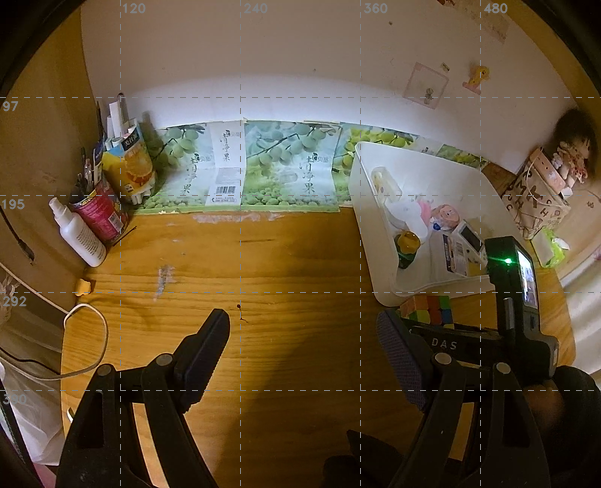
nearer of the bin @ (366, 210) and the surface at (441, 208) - The bin @ (366, 210).
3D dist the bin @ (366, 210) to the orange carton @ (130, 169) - 35.6 centimetres.
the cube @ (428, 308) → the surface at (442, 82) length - 35.3 centimetres.
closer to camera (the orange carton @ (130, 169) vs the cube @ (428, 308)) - The cube.
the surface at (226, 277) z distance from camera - 27.9 centimetres.
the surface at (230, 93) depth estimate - 27.0 centimetres.
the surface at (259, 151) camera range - 36.9 centimetres.
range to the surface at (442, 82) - 24.6 centimetres.
